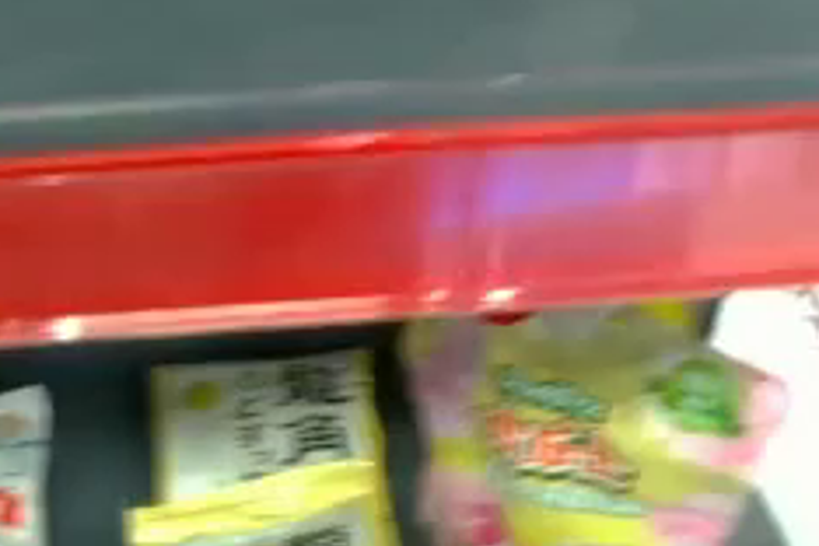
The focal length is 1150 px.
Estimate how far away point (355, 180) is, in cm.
22.5
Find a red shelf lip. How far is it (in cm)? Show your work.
Pixel: (565, 211)
Endpoints: (227, 142), (240, 327)
Size in pixels = sqrt((240 - 227)**2 + (327 - 142)**2) = 185 px
Physical size ~ 3.7 cm
Depth = focal length * physical size / size in pixels = 1150 * 3.7 / 185 = 23.0 cm
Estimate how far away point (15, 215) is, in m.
0.22
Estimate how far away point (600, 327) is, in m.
0.50
